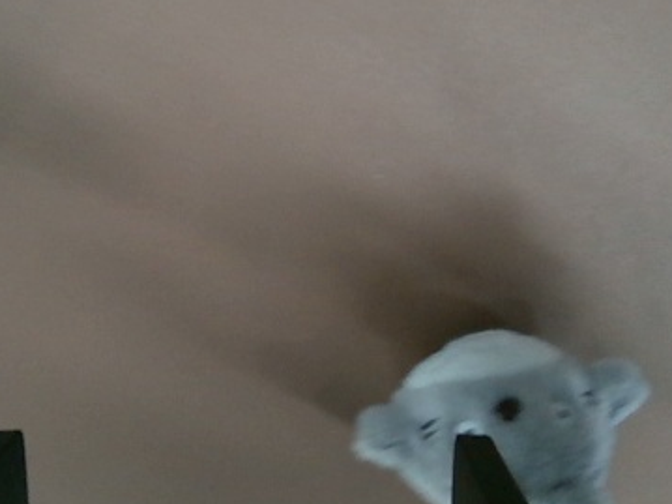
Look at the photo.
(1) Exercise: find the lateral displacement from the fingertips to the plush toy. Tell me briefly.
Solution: Probably 12.1 centimeters right.
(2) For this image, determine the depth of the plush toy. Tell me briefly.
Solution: Approximately 30.2 centimeters.
